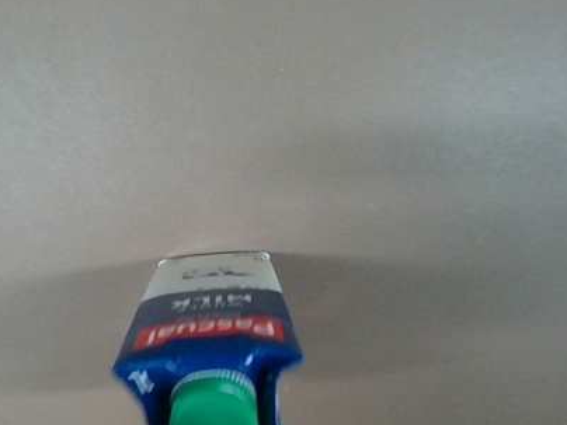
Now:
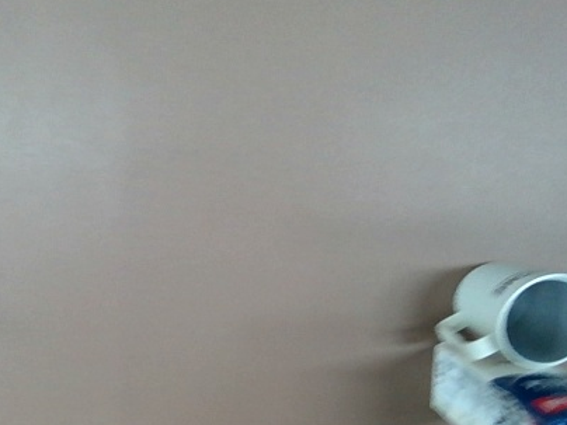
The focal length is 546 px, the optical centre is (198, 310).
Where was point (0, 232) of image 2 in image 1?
[52, 344]
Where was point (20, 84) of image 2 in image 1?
[67, 136]
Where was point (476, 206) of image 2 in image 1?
out of view
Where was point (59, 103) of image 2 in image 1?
[127, 159]
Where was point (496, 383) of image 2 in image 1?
out of view
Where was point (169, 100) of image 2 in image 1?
[290, 144]
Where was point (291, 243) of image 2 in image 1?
[469, 334]
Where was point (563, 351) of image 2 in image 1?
out of view
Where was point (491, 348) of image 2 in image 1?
out of view
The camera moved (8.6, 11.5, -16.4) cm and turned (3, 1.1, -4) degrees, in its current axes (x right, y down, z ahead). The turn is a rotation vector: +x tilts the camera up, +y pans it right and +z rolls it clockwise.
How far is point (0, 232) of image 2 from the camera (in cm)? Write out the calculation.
Match in image 1: (52, 344)
Lens distortion: small
Corrected for the turn = (52, 344) rotated by (-3, -1.1, 4) degrees = (37, 362)
Parallax in y = 362 - 232 = 130 px
Pixels from centre = 362 - 310 = 52 px
Depth = (focal length · move down - pixels from centre · move ahead) / parallax = (546 · 11.5 - 52 · (-16.4)) / 130 = (6279 - (-852.8)) / 130 = 7131.8 / 130 = 54.9 cm
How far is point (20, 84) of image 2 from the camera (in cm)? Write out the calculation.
Match in image 1: (67, 136)
Lens distortion: small
Corrected for the turn = (67, 136) rotated by (-3, -1.1, 4) degrees = (69, 157)
Parallax in y = 157 - 84 = 73 px
Pixels from centre = 157 - 310 = -153 px
Depth = (focal length · move down - pixels from centre · move ahead) / parallax = (546 · 11.5 - (-153) · (-16.4)) / 73 = (6279 - 2509.2) / 73 = 3769.8 / 73 = 51.6 cm
